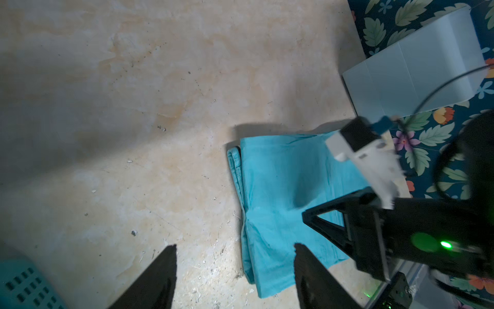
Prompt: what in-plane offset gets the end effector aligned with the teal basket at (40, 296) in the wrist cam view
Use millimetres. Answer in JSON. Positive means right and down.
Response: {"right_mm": -182, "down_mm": 91}

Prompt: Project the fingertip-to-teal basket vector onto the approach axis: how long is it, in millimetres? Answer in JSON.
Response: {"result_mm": 23}

